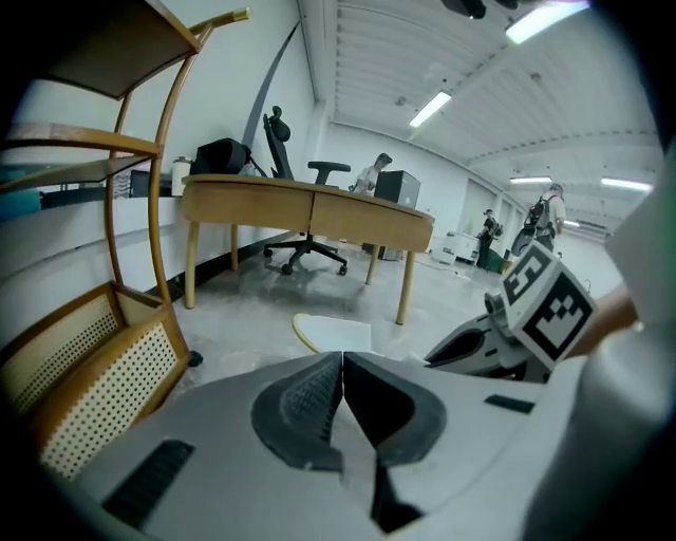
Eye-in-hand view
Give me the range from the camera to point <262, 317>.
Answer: Around 20.7 in
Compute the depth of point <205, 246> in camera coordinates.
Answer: Around 24.4 in
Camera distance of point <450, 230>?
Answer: Around 154.9 in
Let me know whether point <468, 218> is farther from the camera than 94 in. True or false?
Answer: True
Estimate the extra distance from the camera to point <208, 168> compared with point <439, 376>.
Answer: Around 20.4 in
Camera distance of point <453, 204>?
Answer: Around 147.5 in
